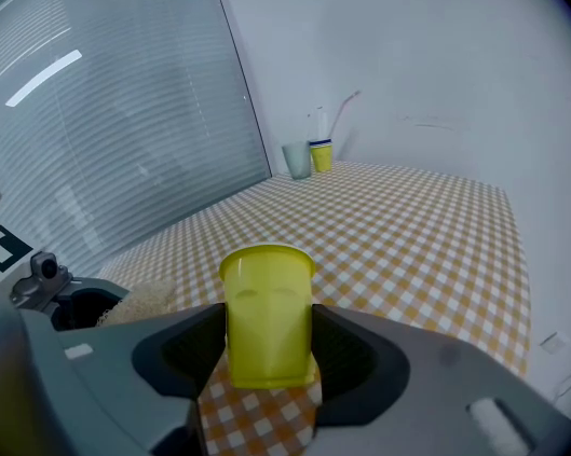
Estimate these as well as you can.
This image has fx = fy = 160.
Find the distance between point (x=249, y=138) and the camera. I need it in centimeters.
about 48.3 cm
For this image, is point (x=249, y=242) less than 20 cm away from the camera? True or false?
false
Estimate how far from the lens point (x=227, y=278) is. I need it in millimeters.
about 101 mm
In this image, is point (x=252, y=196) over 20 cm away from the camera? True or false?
true
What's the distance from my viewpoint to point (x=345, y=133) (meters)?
about 0.545 m
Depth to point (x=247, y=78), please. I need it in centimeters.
about 38.6 cm
